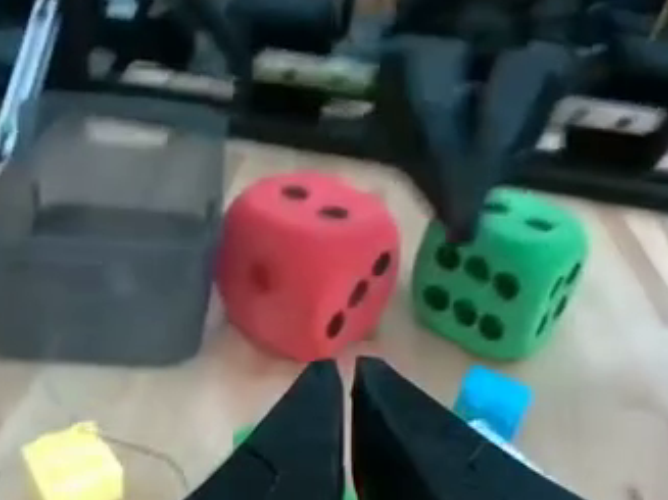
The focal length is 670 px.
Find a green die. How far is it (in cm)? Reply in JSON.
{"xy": [495, 284], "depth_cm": 37.4}
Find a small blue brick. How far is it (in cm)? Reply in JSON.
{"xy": [495, 398], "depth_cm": 32.3}
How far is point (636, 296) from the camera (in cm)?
48.5
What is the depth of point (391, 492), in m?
0.082
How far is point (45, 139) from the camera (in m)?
0.466
